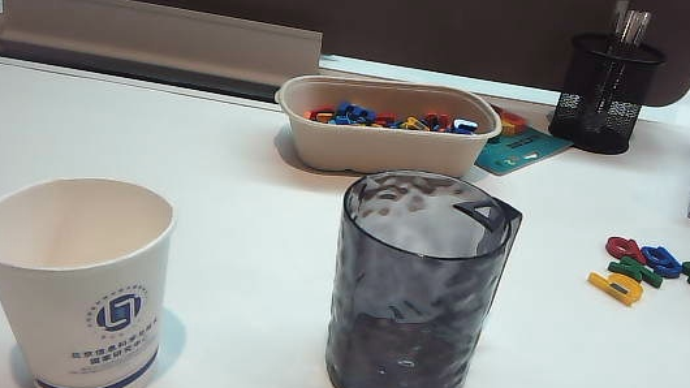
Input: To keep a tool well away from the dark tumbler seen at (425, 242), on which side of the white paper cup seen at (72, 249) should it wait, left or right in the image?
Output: Left
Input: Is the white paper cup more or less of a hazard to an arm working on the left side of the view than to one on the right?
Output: More
